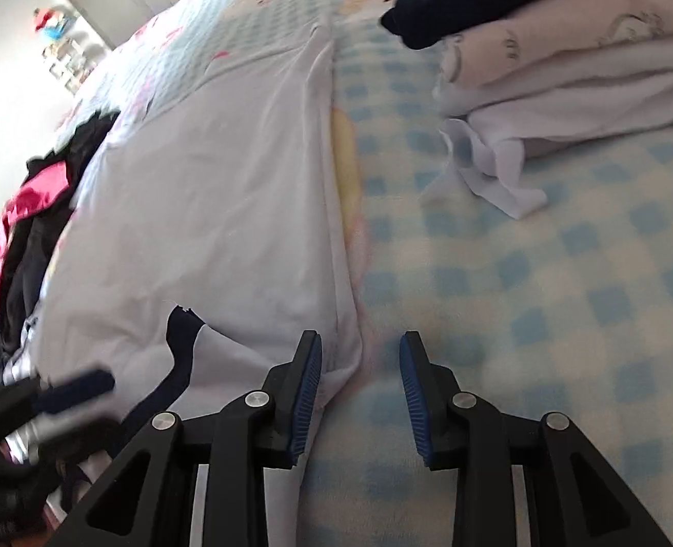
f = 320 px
direct distance the spot at column 407, row 292–the blue-checked blanket at column 565, row 285	6.1 centimeters
distant one of the spot at column 435, row 198, the blue-checked blanket at column 565, row 285	The spot at column 435, row 198
straight-line distance the spot at column 322, row 75 to the spot at column 295, row 404	20.7 centimeters
relative depth the spot at column 282, row 266 wrt the spot at column 583, row 280	5.0 centimeters
the spot at column 555, row 277 camera distance	9.6 centimeters
line length the spot at column 583, row 280 to the spot at column 282, row 266	12.3 centimeters
distance the spot at column 555, row 277 to the spot at column 435, row 198	6.2 centimeters
the spot at column 322, row 75 farther than the spot at column 295, row 404 by	11.3 centimeters
